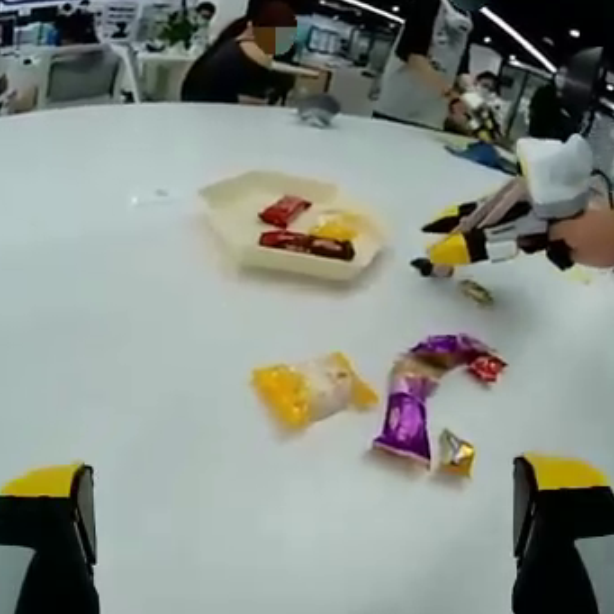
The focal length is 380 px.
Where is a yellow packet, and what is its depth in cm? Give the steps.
Position in the image: (305, 393)
Edges: (308, 361), (322, 417)
Span in pixels = sqrt((322 - 308)**2 + (417 - 361)**2) = 58 px
True span ~ 3.8 cm
Depth = focal length * true span / span in pixels = 380 * 3.8 / 58 = 24.9 cm
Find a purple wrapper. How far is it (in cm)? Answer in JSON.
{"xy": [404, 438], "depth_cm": 21.7}
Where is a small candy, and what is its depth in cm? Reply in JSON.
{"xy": [456, 452], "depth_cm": 21.8}
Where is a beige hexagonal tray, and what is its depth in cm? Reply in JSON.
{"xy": [236, 200], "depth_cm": 44.3}
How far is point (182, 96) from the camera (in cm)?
107.9
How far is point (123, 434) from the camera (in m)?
0.193
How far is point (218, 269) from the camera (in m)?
0.342
